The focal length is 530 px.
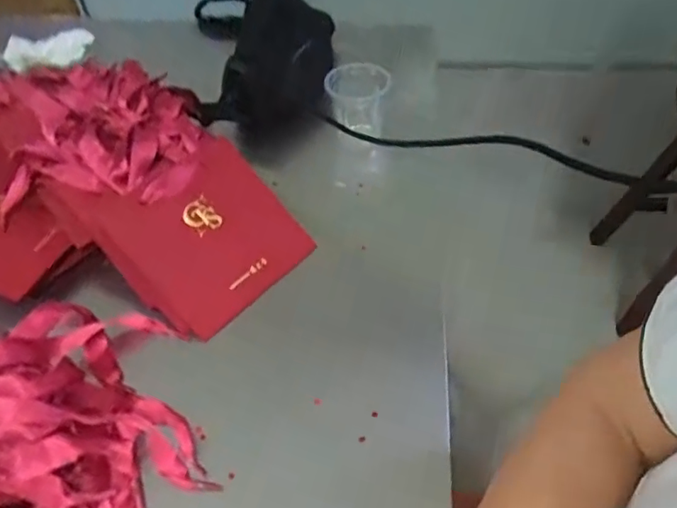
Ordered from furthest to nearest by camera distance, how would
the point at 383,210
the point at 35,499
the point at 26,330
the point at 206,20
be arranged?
the point at 206,20 → the point at 383,210 → the point at 26,330 → the point at 35,499

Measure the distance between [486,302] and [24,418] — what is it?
505mm

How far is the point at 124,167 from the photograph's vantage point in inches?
18.61

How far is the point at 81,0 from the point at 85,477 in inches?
86.39

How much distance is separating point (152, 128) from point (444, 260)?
0.360 meters

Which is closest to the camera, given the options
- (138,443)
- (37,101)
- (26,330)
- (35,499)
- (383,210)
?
(35,499)

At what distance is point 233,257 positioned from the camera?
495 mm

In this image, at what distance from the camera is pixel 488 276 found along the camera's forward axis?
64.8 cm

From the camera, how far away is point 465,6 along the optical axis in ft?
1.403

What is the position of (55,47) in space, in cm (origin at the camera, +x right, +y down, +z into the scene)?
(-39.9, -29.3, 78.3)

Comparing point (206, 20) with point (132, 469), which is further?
point (206, 20)

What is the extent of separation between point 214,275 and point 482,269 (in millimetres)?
330

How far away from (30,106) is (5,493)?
347mm

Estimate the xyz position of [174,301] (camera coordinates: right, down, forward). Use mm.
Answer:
(-139, 40, 464)

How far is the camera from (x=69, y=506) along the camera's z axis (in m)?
0.359

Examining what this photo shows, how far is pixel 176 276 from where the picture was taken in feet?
1.530

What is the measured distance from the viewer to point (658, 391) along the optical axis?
0.910 ft

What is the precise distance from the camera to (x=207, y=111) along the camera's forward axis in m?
0.633

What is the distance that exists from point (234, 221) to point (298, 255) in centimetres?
6.7

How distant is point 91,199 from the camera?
1.586ft

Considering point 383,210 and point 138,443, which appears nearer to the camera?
point 138,443

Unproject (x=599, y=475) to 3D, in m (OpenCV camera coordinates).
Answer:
(0.162, 0.138, 0.322)
